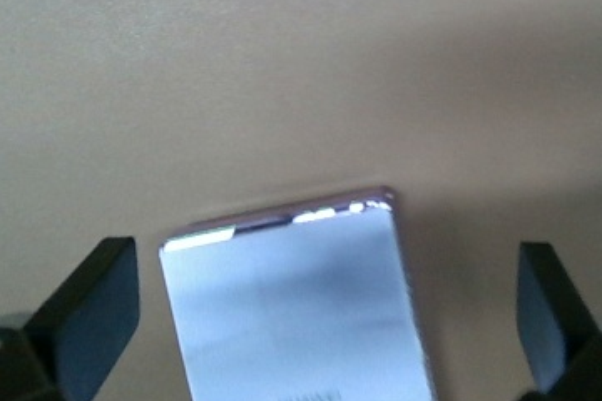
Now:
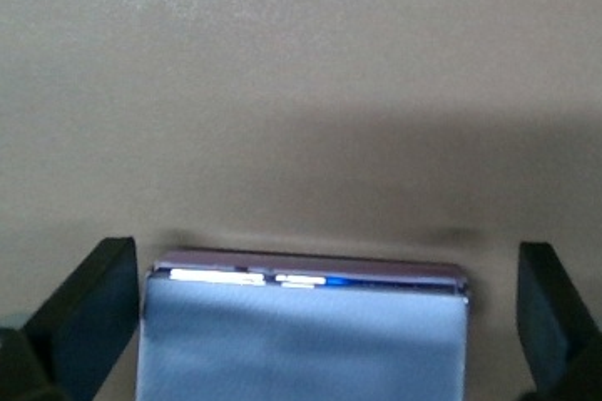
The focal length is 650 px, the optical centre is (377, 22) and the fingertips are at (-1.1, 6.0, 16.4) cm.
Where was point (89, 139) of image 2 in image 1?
[96, 167]
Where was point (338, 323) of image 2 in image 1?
[305, 252]
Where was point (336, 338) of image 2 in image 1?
[305, 261]
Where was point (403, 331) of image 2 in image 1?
[352, 245]
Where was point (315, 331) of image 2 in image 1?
[290, 265]
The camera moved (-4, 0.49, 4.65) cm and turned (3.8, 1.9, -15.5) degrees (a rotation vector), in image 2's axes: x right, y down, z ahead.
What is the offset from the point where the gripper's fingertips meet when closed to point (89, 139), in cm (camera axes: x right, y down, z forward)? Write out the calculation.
Same point in image 1: (96, 167)
Lens distortion: small
Corrected for the turn = (96, 167) rotated by (-3.8, -1.9, 15.5) degrees = (31, 129)
Parallax in x = 31 - 89 = -58 px
Pixels from centre = 31 - 377 = -346 px
Depth = (focal length * move right - pixels from centre * move ahead) / parallax = (650 * (-4) - (-346) * 4.65) / (-58) = (-2600 - (-1608.9)) / (-58) = -991.1 / (-58) = 17.1 cm
Right of the camera = (x - centre x) * depth / focal length = (89 - 377) * 17.1 / 650 = -7.6 cm
Down from the camera = (y - centre y) * depth / focal length = (139 - 22) * 17.1 / 650 = 3.1 cm
From the fingertips = (right, down, depth) - fingertips = (-7.6, 3.1, 17.1) - (-1.1, 6.0, 16.4) = (-6.5, -2.9, 0.7) cm
Between the fingers? no
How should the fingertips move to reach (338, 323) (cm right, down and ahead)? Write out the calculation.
Same point in image 1: (305, 252)
Lens distortion: small
Corrected for the turn = (305, 252) rotated by (-3.8, -1.9, 15.5) degrees = (215, 271)
Parallax in x = 215 - 338 = -123 px
Pixels from centre = 215 - 377 = -162 px
Depth = (focal length * move right - pixels from centre * move ahead) / parallax = (650 * (-4) - (-162) * 4.65) / (-123) = (-2600 - (-753.3)) / (-123) = -1846.7 / (-123) = 15.0 cm
Right of the camera = (x - centre x) * depth / focal length = (338 - 377) * 15.0 / 650 = -0.9 cm
Down from the camera = (y - centre y) * depth / focal length = (323 - 22) * 15.0 / 650 = 6.9 cm
From the fingertips = (right, down, depth) - fingertips = (-0.9, 6.9, 15.0) - (-1.1, 6.0, 16.4) = (0.2, 0.9, -1.4) cm
Between the fingers? yes
